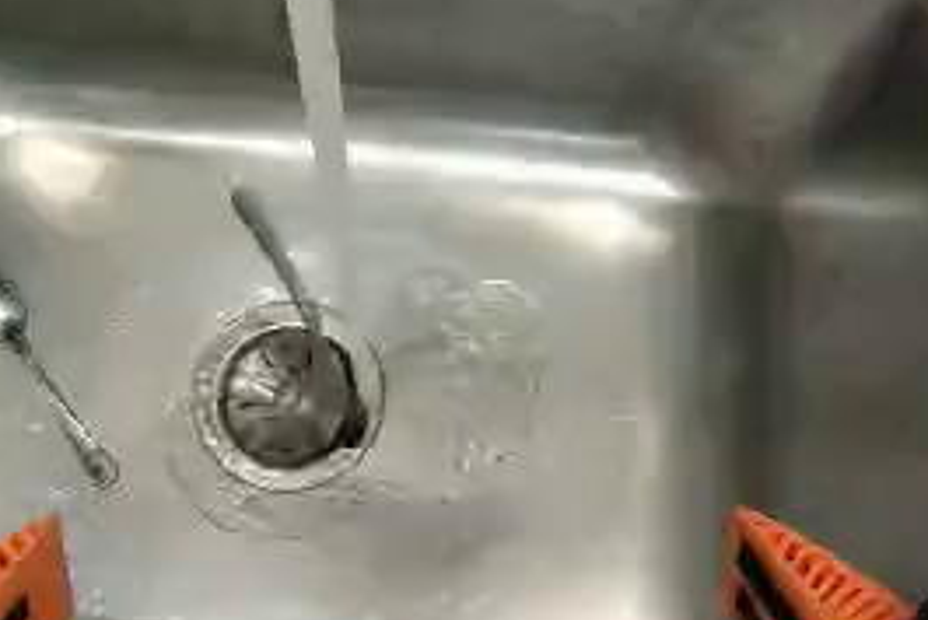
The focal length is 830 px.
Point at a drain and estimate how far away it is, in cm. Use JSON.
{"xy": [281, 397], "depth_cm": 50.0}
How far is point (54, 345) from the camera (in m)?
0.50
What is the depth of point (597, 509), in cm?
46.9
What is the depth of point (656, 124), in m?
0.47
